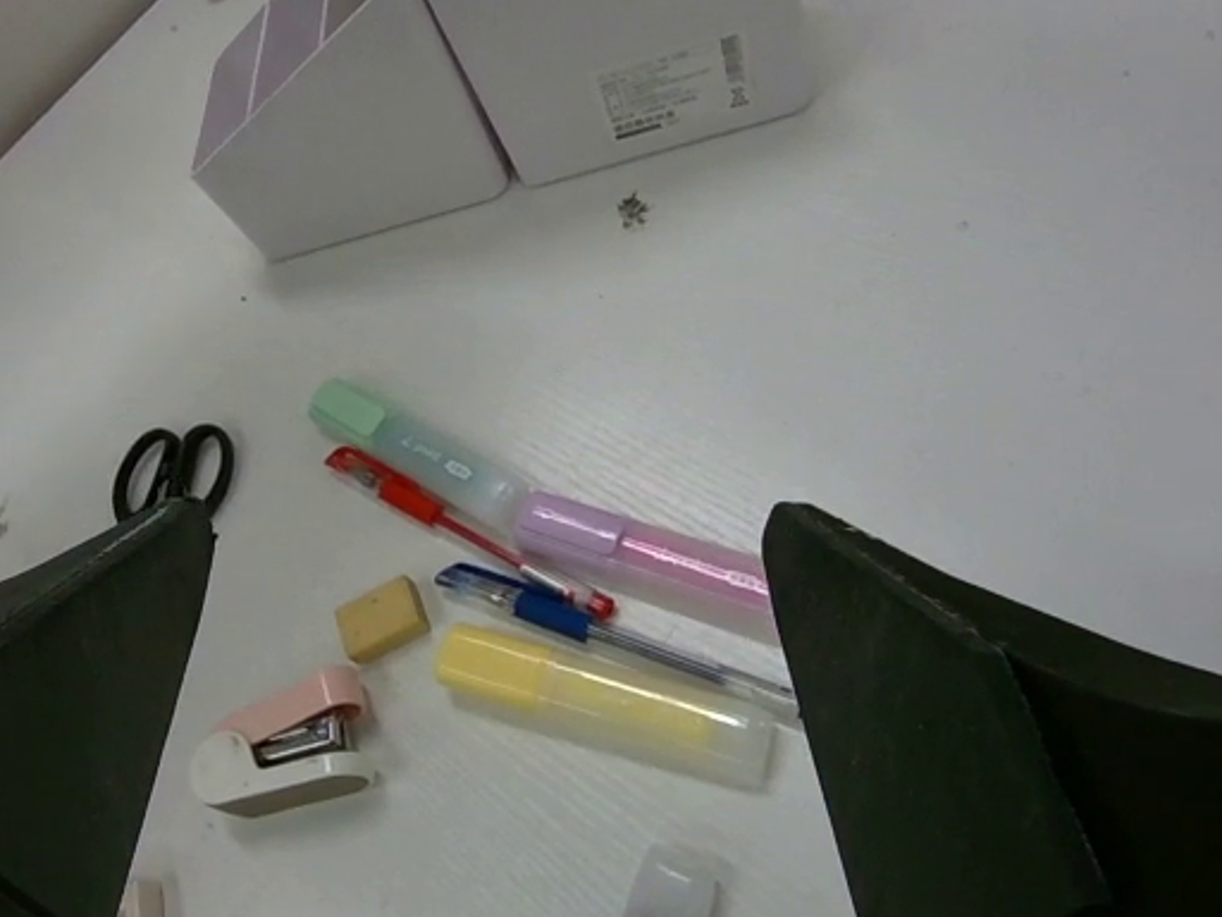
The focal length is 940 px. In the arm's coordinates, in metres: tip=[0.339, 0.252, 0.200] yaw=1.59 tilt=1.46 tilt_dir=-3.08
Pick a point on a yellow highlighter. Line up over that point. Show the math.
Yellow highlighter: at (667, 722)
Going straight down, the gripper lands at: (693, 780)
Offset right in the image: about -0.006 m
Offset up in the image: about 0.016 m
Image right, in the arm's axes = (cos(yaw), sin(yaw)) = (cos(1.59), sin(1.59)) = (-0.019, 1.000)
Image up, in the arm's axes = (-sin(yaw), cos(yaw)) = (-1.000, -0.019)
Move = offset right * image right + offset up * image up = -0.006 * (-0.019, 1.000) + 0.016 * (-1.000, -0.019) = (-0.016, -0.006) m
Goal = tip + move = (0.339, 0.252) + (-0.016, -0.006) = (0.323, 0.246) m
Distance to move = sqrt((-0.016)^2 + (-0.006)^2) = 0.017 m
Lined up before the move (within 0.02 m)? 0.017 < 0.02, so yes
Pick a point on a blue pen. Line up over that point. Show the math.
Blue pen: at (528, 602)
Going straight down, the gripper lands at: (693, 780)
Offset right in the image: about -0.052 m
Offset up in the image: about 0.064 m
Image right, in the arm's axes = (cos(yaw), sin(yaw)) = (cos(1.59), sin(1.59)) = (-0.019, 1.000)
Image up, in the arm's axes = (-sin(yaw), cos(yaw)) = (-1.000, -0.019)
Move = offset right * image right + offset up * image up = -0.052 * (-0.019, 1.000) + 0.064 * (-1.000, -0.019) = (-0.063, -0.053) m
Goal = tip + move = (0.339, 0.252) + (-0.063, -0.053) = (0.276, 0.199) m
Distance to move = sqrt((-0.063)^2 + (-0.053)^2) = 0.082 m
Lined up before the move (within 0.02 m)? 0.082 >= 0.02, so no
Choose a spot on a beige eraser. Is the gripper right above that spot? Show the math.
Beige eraser: at (385, 619)
Going straight down, the gripper lands at: (693, 780)
Offset right in the image: about -0.109 m
Offset up in the image: about 0.063 m
Image right, in the arm's axes = (cos(yaw), sin(yaw)) = (cos(1.59), sin(1.59)) = (-0.019, 1.000)
Image up, in the arm's axes = (-sin(yaw), cos(yaw)) = (-1.000, -0.019)
Move = offset right * image right + offset up * image up = -0.109 * (-0.019, 1.000) + 0.063 * (-1.000, -0.019) = (-0.061, -0.110) m
Goal = tip + move = (0.339, 0.252) + (-0.061, -0.110) = (0.278, 0.142) m
Distance to move = sqrt((-0.061)^2 + (-0.110)^2) = 0.126 m
Lined up (within 0.02 m)? 0.126 >= 0.02, so no
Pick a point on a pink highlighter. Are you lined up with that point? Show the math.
Pink highlighter: at (566, 531)
Going straight down, the gripper lands at: (693, 780)
Offset right in the image: about -0.034 m
Offset up in the image: about 0.087 m
Image right, in the arm's axes = (cos(yaw), sin(yaw)) = (cos(1.59), sin(1.59)) = (-0.019, 1.000)
Image up, in the arm's axes = (-sin(yaw), cos(yaw)) = (-1.000, -0.019)
Move = offset right * image right + offset up * image up = -0.034 * (-0.019, 1.000) + 0.087 * (-1.000, -0.019) = (-0.086, -0.036) m
Goal = tip + move = (0.339, 0.252) + (-0.086, -0.036) = (0.253, 0.216) m
Distance to move = sqrt((-0.086)^2 + (-0.036)^2) = 0.093 m
Lined up (within 0.02 m)? 0.093 >= 0.02, so no
